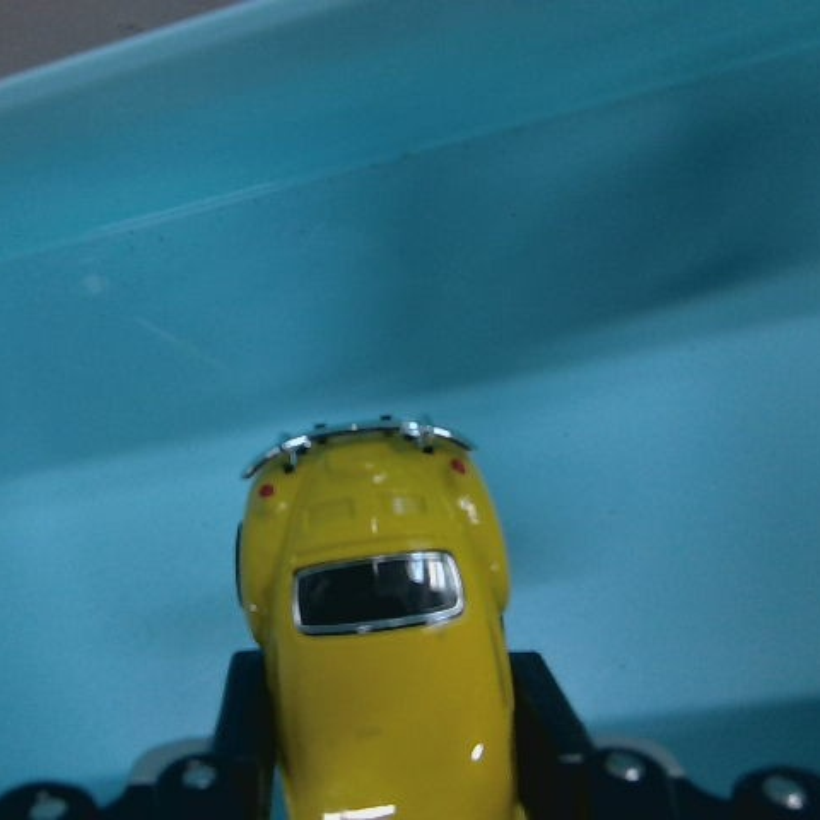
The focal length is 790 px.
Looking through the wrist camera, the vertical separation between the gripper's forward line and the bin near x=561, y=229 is ten centimetres up.
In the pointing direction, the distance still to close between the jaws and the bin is four centimetres.
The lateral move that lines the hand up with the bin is four centimetres to the right.
